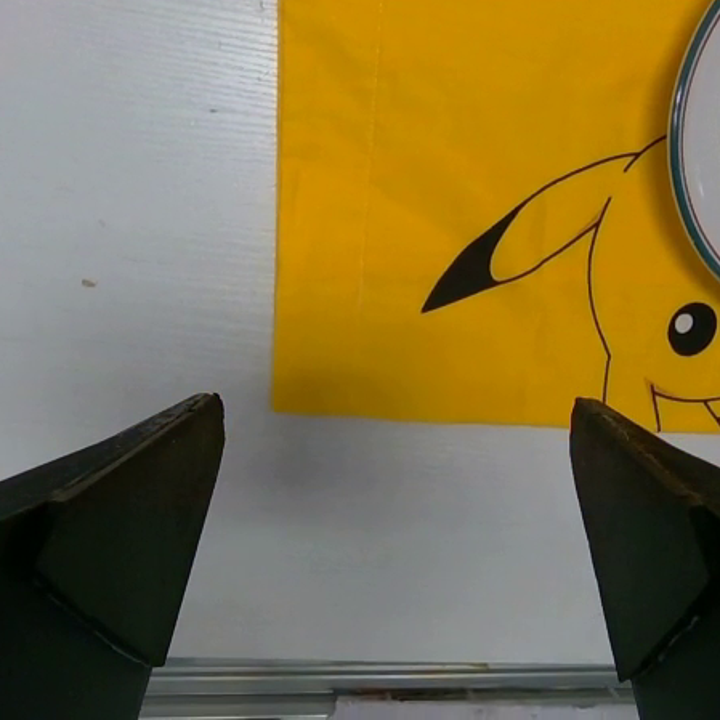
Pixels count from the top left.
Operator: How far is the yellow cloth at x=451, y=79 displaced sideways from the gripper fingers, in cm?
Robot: right: 2.1 cm
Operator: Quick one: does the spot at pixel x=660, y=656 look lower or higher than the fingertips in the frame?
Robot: lower
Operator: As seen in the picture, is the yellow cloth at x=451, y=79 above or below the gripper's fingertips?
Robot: above
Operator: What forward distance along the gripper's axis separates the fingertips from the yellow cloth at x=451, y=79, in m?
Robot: 0.204 m
